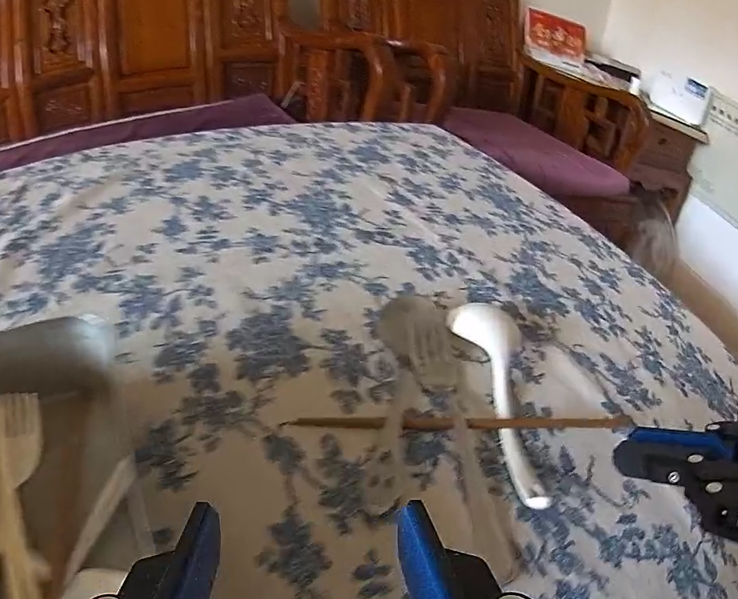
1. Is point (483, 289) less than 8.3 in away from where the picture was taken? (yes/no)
No.
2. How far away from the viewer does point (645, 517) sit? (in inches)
9.2 in.
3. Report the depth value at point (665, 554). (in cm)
21.3 cm.
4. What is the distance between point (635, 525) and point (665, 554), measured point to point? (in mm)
26 mm.
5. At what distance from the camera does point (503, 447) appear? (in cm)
26.0 cm.
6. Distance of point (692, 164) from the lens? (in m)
1.504 m.
